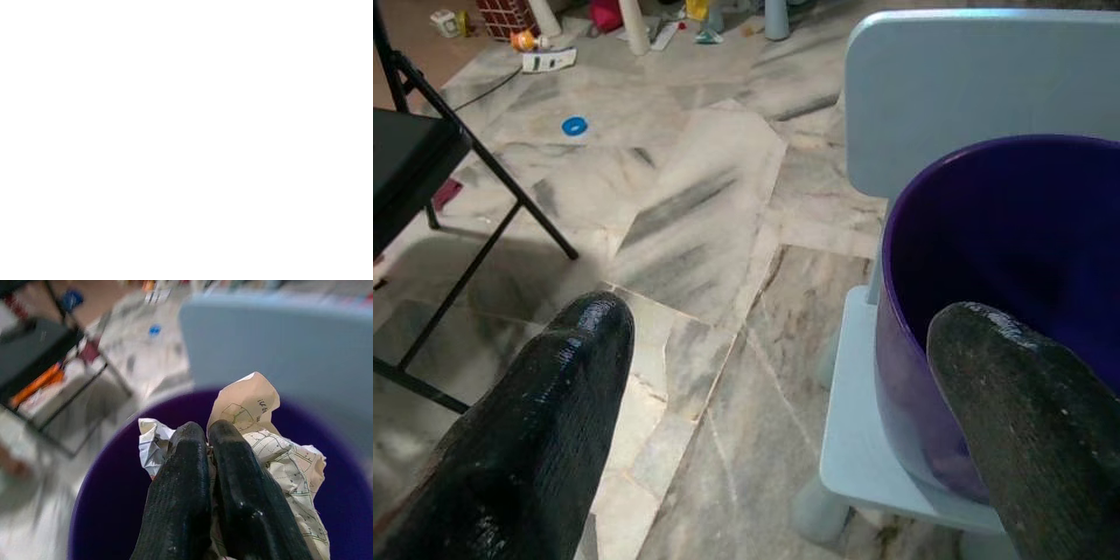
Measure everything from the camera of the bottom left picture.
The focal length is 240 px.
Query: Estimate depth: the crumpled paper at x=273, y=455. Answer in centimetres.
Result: about 9.1 centimetres
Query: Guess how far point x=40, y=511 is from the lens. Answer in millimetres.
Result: about 930 millimetres
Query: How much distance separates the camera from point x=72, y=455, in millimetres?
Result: about 1043 millimetres
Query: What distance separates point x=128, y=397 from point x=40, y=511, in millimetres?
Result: about 606 millimetres
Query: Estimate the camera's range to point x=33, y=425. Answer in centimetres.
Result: about 93.8 centimetres
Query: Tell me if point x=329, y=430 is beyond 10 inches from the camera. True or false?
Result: false
